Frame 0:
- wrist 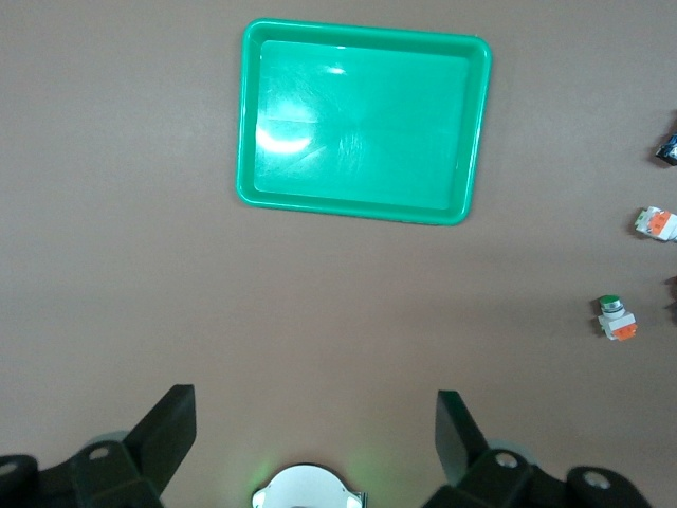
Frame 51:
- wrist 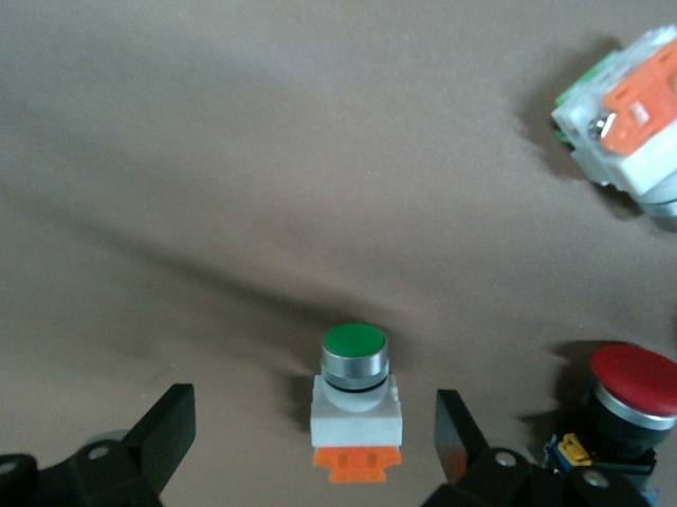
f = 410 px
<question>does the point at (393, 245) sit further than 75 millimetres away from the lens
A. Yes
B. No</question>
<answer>A</answer>
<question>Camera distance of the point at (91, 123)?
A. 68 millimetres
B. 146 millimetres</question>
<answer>B</answer>
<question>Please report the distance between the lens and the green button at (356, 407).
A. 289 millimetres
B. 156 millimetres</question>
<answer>B</answer>
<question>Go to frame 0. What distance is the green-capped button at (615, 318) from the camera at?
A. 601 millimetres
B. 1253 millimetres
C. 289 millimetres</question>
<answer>A</answer>
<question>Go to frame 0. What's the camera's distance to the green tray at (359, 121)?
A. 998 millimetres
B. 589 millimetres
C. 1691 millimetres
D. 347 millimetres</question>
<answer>B</answer>
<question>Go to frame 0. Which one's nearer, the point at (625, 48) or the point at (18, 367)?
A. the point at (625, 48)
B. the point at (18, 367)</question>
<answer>A</answer>
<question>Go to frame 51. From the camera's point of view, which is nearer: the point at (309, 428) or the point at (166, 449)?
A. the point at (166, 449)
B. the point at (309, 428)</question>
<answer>A</answer>
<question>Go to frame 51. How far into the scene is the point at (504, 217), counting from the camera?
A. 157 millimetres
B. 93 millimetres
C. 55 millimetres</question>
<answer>A</answer>
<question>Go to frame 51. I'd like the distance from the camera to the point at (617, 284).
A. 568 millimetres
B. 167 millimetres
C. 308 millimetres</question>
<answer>B</answer>
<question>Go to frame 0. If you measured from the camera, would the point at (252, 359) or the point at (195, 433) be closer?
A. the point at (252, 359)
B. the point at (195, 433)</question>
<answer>B</answer>
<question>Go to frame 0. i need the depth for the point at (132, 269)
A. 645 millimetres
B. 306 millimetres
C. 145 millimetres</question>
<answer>A</answer>
